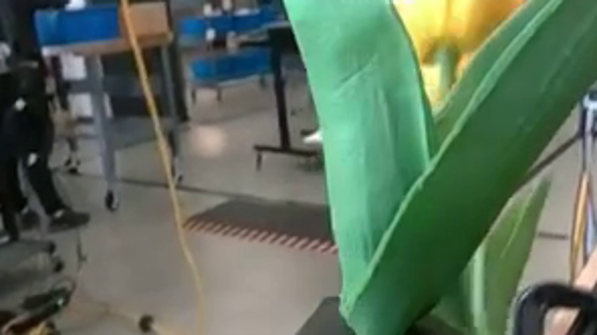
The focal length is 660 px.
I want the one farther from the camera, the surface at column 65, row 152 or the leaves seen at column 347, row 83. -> the surface at column 65, row 152
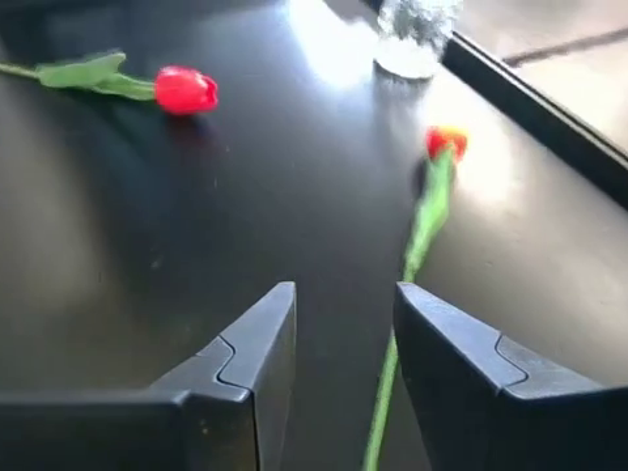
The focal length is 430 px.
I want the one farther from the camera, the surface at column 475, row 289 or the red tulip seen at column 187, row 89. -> the red tulip seen at column 187, row 89
